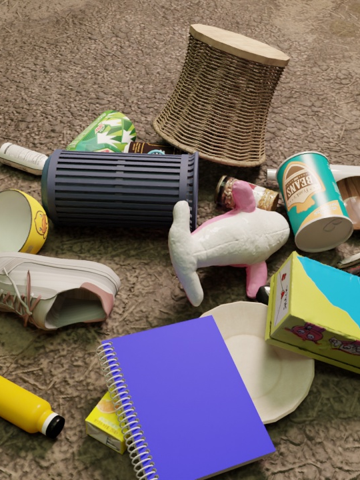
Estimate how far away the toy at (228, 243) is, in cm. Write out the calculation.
Opposite edges: (247, 182), (248, 297)
True span ≈ 18.3 cm
Apparent span = √((248 - 247)² + (297 - 182)²) = 115 px
Focal length ≈ 610 px
Distance from the camera = focal length × true span / apparent span = 610 × 18.3 / 115 = 97.1 cm
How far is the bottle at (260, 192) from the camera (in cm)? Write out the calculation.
Opposite edges: (215, 188), (276, 208)
True span ≈ 11.4 cm
Apparent span = √((276 - 215)² + (208 - 188)²) = 64 px
Distance from the camera = focal length × true span / apparent span = 610 × 11.4 / 64 = 108.7 cm
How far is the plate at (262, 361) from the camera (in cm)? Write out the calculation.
Opposite edges: (229, 302), (292, 412)
True span ≈ 17.7 cm
Apparent span = √((292 - 229)² + (412 - 302)²) = 127 px
Distance from the camera = focal length × true span / apparent span = 610 × 17.7 / 127 = 85.0 cm
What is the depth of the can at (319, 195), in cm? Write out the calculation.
Opposite edges: (296, 153), (329, 249)
True span ≈ 17.5 cm
Apparent span = √((329 - 296)² + (249 - 153)²) = 102 px
Distance from the camera = focal length × true span / apparent span = 610 × 17.5 / 102 = 104.7 cm
